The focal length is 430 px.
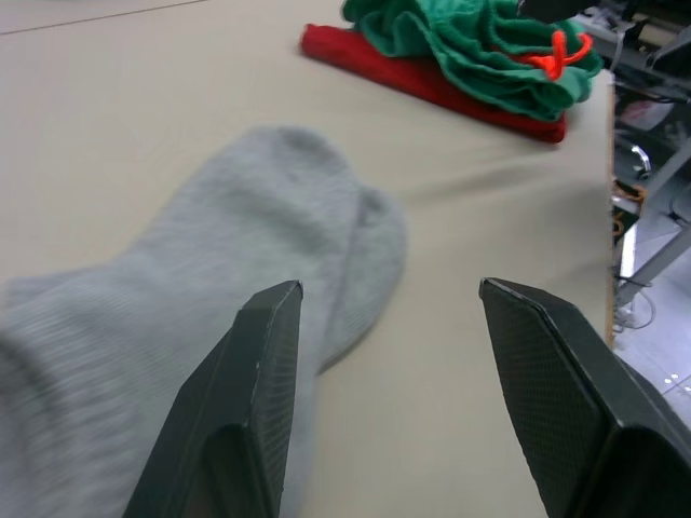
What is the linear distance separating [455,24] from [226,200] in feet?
0.895

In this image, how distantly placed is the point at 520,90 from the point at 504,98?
13 millimetres

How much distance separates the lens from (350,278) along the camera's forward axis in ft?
0.593

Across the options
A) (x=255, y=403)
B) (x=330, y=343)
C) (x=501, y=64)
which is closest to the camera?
(x=255, y=403)

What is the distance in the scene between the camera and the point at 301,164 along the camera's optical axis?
0.677 feet

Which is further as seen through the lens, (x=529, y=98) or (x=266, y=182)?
(x=529, y=98)

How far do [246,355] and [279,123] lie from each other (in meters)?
0.231

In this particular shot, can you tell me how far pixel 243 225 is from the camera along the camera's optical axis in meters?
0.183

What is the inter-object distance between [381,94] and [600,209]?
0.193 meters

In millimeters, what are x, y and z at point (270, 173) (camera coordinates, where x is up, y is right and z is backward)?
(39, -34, -196)

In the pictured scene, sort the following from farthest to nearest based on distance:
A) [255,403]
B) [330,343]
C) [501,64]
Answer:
[501,64], [330,343], [255,403]

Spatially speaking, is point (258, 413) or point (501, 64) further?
point (501, 64)

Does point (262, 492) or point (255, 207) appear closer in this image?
point (262, 492)

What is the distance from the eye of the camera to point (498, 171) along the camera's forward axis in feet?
1.017

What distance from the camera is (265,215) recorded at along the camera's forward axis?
0.607 ft

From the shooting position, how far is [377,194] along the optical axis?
0.226 metres

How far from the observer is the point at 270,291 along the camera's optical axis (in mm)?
89

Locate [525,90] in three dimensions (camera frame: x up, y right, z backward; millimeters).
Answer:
(135, 146, -340)

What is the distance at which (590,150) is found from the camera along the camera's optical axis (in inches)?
15.09

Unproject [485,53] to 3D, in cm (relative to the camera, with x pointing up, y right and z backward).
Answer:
(16.6, 11.4, -34.3)

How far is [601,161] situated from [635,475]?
1.271 ft

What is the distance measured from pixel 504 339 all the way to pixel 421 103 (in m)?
0.313

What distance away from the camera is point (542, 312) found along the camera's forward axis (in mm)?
73
